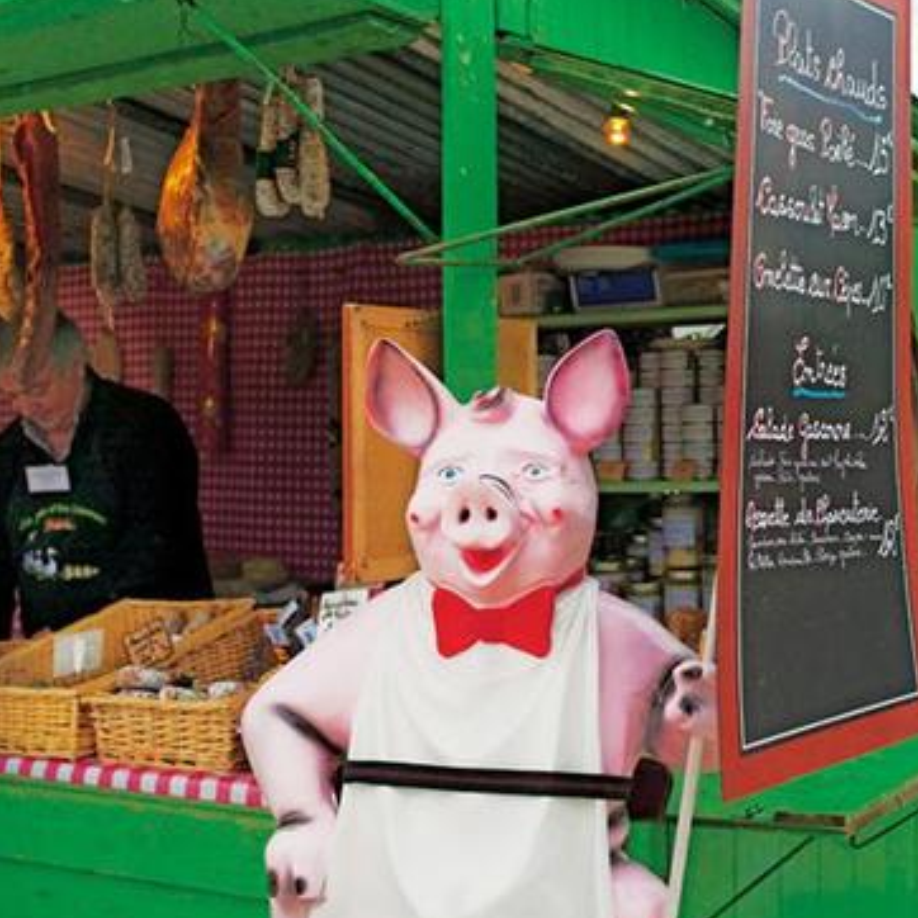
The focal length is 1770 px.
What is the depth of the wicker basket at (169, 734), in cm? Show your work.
Opposite edges: (88, 709), (249, 697)
Physical span ≈ 33.1 cm
Apparent span = √((249 − 88)² + (709 − 697)²) = 161 px
Depth = focal length × physical span / apparent span = 1770 × 33.1 / 161 = 363.9 cm
